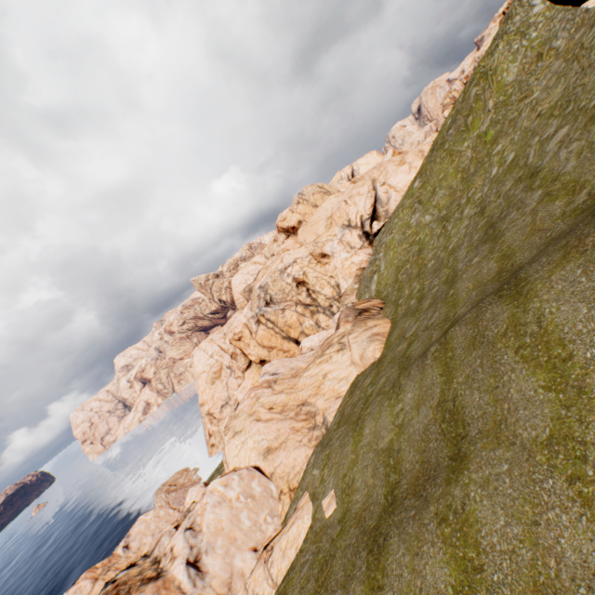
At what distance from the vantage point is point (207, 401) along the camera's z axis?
70625 millimetres

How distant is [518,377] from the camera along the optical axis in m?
7.29

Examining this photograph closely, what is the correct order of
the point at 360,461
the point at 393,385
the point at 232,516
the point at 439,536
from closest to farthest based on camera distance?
the point at 439,536 → the point at 360,461 → the point at 393,385 → the point at 232,516

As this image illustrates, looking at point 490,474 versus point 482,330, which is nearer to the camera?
point 490,474

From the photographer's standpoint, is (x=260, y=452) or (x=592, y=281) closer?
(x=592, y=281)

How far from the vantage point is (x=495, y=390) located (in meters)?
7.77

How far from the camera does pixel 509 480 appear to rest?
247 inches

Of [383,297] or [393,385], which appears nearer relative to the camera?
[393,385]

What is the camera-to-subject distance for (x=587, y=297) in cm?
646

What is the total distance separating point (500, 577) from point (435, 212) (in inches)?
1176

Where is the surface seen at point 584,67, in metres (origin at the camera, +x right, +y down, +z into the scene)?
(16.89, -13.55, 17.52)

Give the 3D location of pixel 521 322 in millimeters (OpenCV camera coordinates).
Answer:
(5927, 653, 7887)

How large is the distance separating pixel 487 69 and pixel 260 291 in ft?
126

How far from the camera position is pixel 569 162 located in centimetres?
1348

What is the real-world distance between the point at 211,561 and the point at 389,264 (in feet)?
94.3

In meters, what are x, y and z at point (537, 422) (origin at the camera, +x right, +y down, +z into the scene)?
(5.11, 2.66, 6.32)

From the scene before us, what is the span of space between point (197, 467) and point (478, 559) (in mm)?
68771

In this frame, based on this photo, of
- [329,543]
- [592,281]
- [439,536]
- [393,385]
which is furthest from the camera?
[393,385]

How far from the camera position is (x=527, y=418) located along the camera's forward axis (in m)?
6.59

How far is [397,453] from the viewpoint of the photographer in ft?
36.9

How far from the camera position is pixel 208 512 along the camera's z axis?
17.0m

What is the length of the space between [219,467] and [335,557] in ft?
151

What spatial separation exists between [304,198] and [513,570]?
68268 mm
